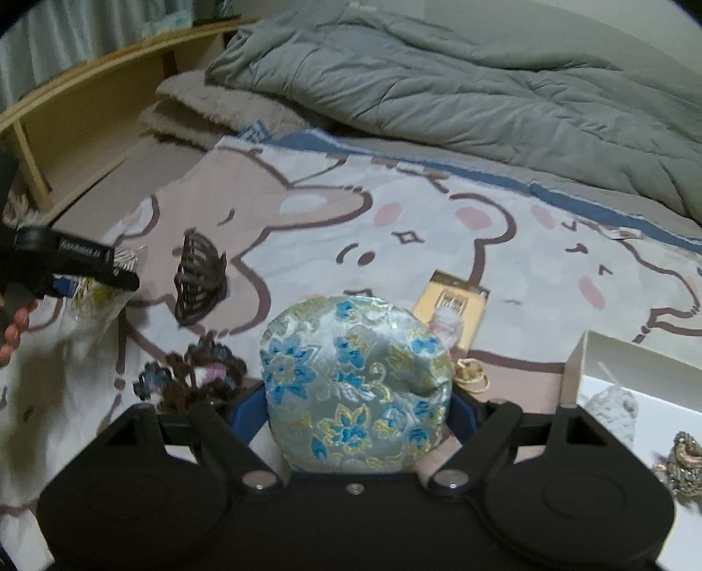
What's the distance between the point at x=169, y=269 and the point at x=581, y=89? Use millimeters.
~955 mm.
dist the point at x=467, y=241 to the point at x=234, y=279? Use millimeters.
~258 mm.
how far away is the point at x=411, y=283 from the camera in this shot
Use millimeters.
~307 mm.
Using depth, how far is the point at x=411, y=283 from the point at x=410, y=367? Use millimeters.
~202 mm.
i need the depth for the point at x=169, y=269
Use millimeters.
~348 mm.
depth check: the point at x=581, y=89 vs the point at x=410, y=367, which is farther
The point at x=581, y=89.
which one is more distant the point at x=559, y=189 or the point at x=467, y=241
The point at x=559, y=189.
